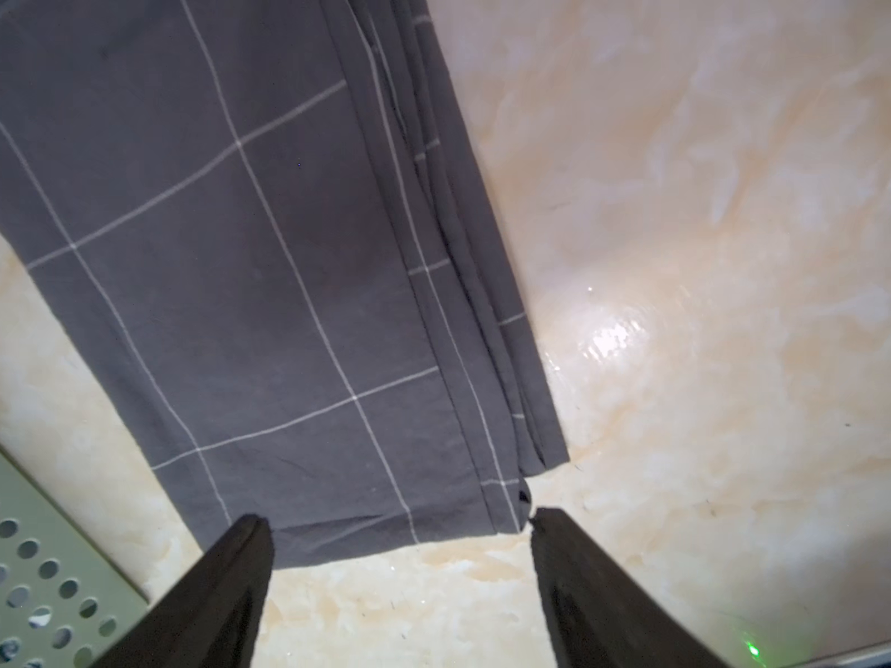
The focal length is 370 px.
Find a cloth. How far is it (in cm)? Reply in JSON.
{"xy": [217, 163], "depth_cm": 14.3}
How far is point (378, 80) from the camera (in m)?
0.133
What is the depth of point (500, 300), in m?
0.149
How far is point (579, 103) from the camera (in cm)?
12.9
